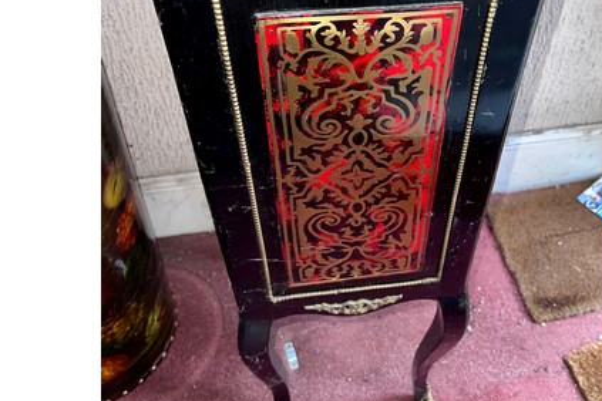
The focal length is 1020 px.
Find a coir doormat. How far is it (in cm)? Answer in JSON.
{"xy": [554, 250], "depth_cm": 210.3}
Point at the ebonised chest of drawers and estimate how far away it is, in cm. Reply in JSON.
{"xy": [345, 23], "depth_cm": 118.0}
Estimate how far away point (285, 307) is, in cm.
150.8
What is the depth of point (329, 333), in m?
1.949
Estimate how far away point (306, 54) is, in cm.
119.8
